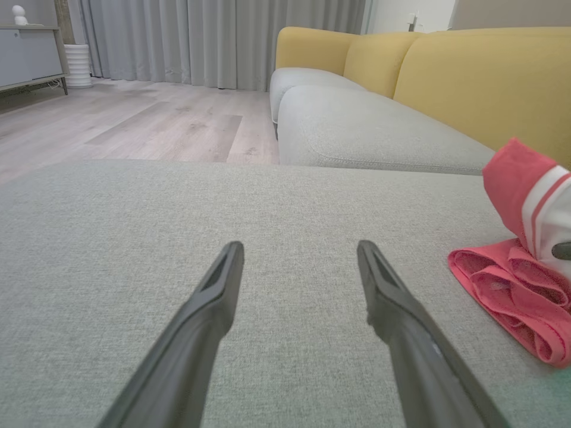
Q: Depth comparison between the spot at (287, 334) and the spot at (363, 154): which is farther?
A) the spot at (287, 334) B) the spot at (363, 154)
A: B
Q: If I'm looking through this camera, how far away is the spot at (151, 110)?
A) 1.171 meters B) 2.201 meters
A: B
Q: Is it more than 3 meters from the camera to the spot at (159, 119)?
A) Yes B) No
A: B
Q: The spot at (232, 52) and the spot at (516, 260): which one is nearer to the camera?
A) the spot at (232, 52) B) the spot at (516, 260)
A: B
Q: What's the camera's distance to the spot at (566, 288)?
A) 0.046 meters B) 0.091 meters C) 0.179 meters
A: C
